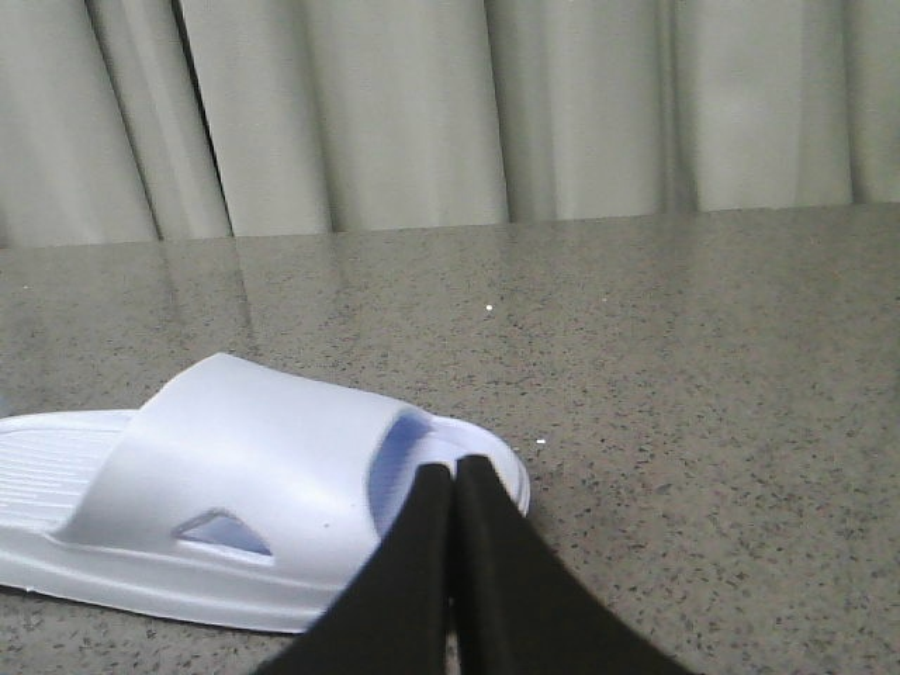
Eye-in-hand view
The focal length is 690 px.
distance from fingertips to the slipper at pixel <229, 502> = 4.5 inches.
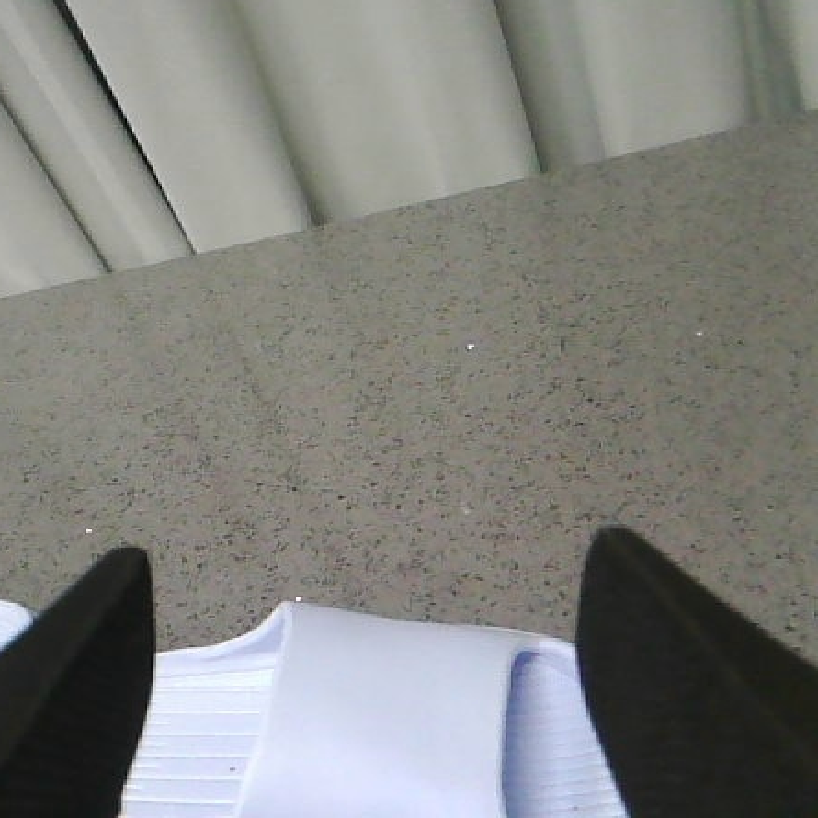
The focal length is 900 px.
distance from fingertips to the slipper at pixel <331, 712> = 7.2 inches.
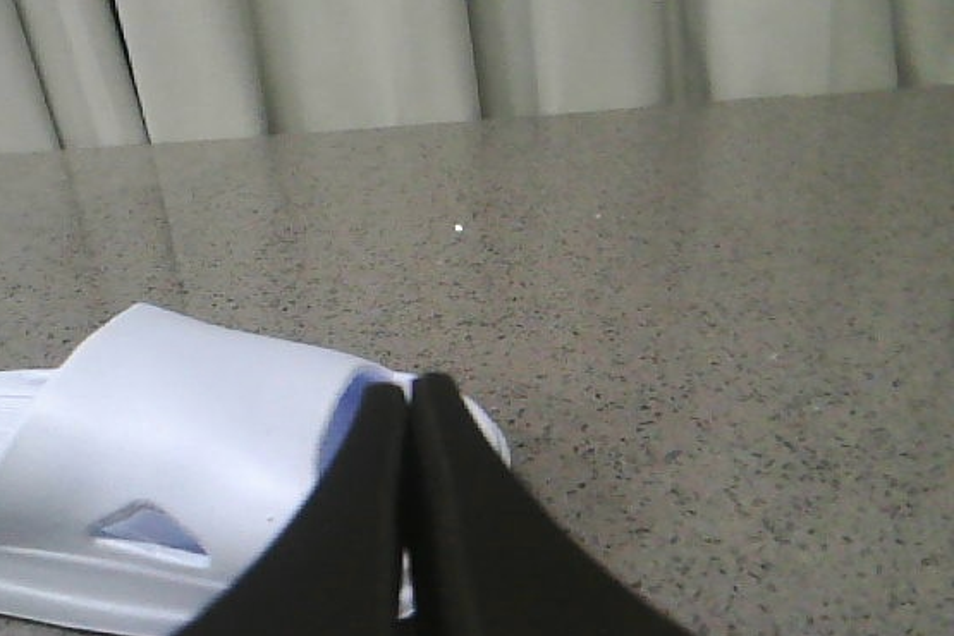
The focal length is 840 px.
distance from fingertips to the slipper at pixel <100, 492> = 5.2 inches.
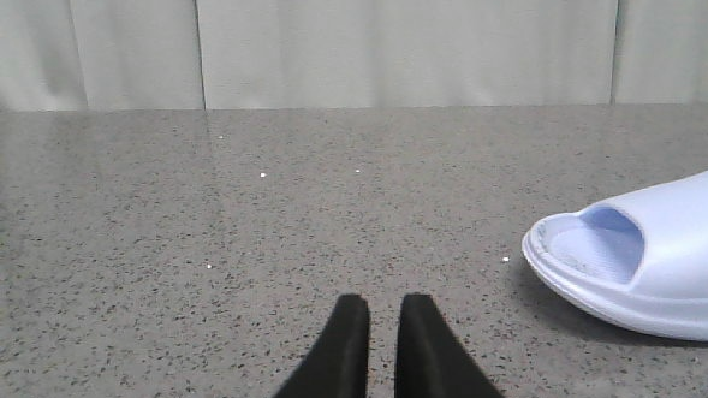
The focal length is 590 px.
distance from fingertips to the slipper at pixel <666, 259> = 7.3 inches.
